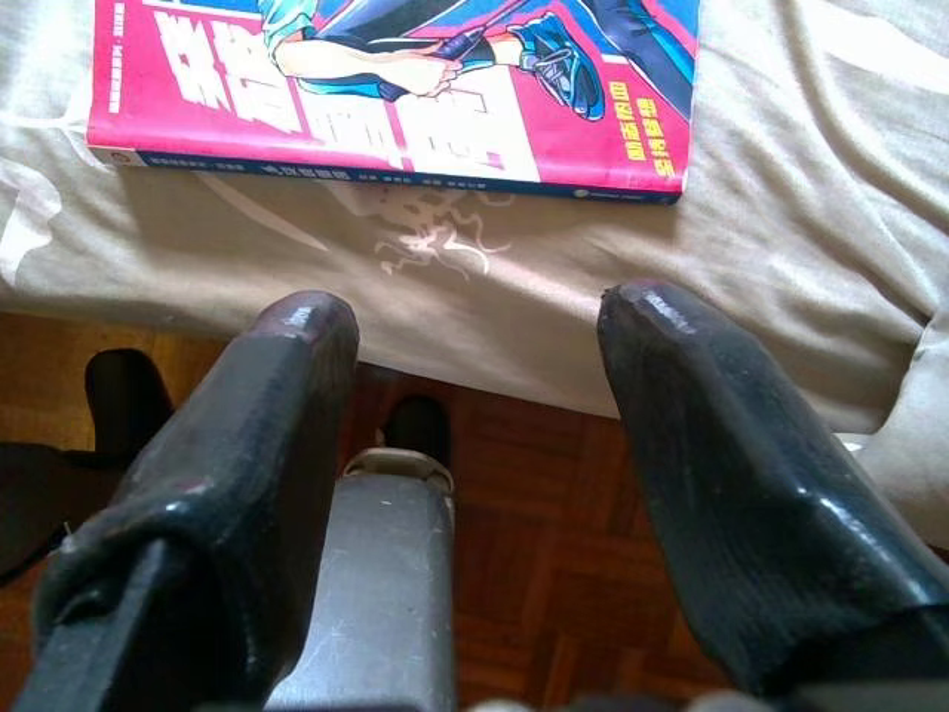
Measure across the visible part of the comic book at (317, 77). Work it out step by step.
Actual size ≈ 21.5 cm
Opposite edges: (94, 63), (690, 102)
Apparent size = √((690 − 94)² + (102 − 63)²) = 597 px
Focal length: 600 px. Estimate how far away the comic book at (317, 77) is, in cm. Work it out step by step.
Distance from the camera = focal length × actual size ÷ apparent size = 600 × 21.5 ÷ 597 = 21.6 cm
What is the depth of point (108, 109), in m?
0.214
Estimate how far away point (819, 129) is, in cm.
22.2
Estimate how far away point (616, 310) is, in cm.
9.5
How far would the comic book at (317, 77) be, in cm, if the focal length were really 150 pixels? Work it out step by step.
Distance from the camera = focal length × actual size ÷ apparent size = 150 × 21.5 ÷ 597 = 5.4 cm
